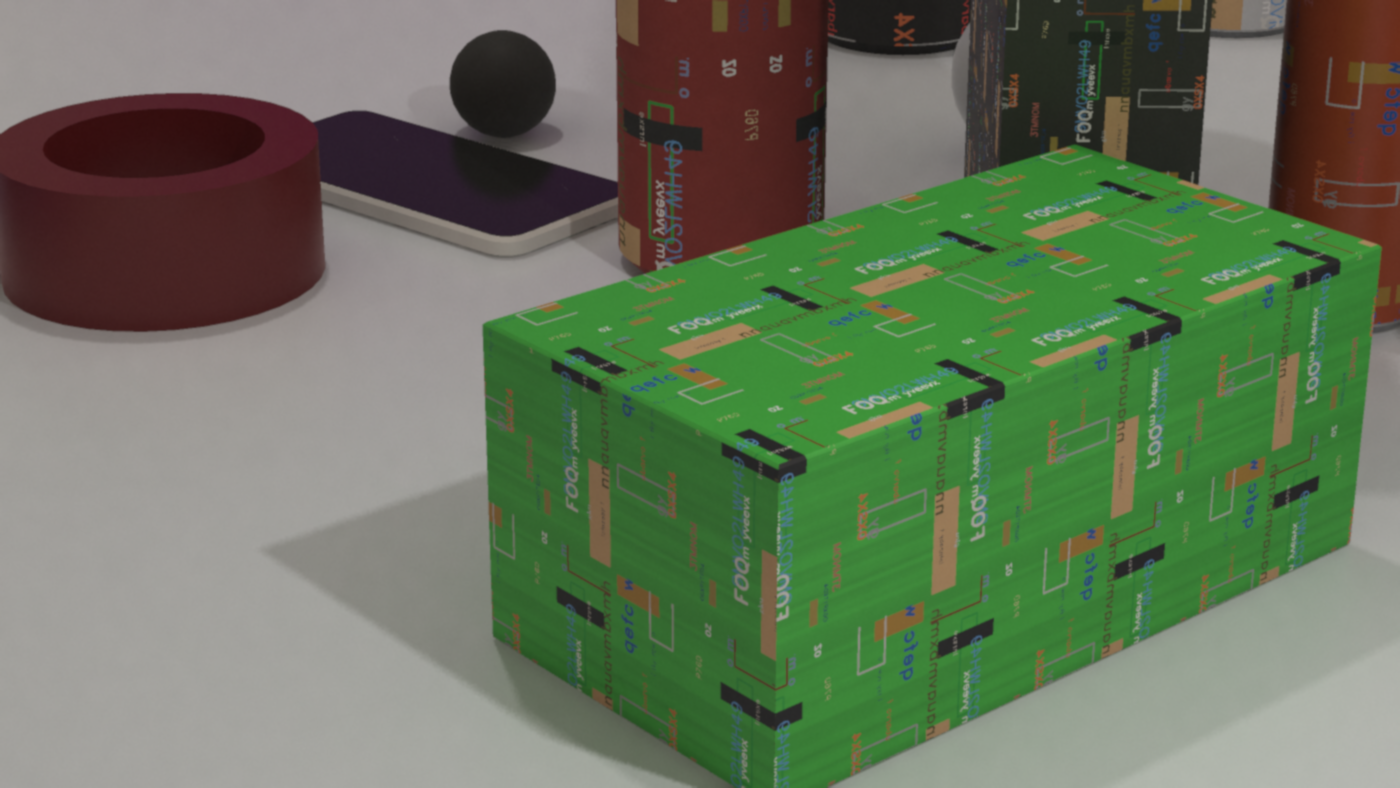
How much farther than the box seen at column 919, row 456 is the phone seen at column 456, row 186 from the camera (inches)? 15.3 in.
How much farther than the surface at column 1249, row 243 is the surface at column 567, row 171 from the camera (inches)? 12.0 in.
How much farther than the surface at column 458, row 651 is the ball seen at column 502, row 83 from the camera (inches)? 14.3 in.
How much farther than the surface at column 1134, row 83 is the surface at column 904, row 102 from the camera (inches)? 12.8 in.
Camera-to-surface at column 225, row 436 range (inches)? 33.4 in.
